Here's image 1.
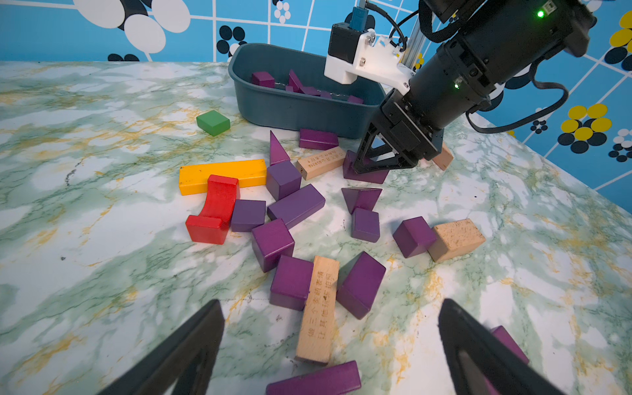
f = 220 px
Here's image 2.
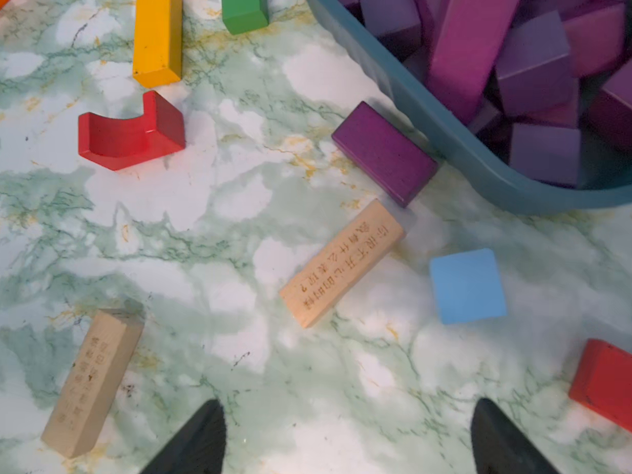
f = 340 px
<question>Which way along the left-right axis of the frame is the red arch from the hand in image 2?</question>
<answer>left</answer>
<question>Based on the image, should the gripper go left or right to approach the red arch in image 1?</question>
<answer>left</answer>
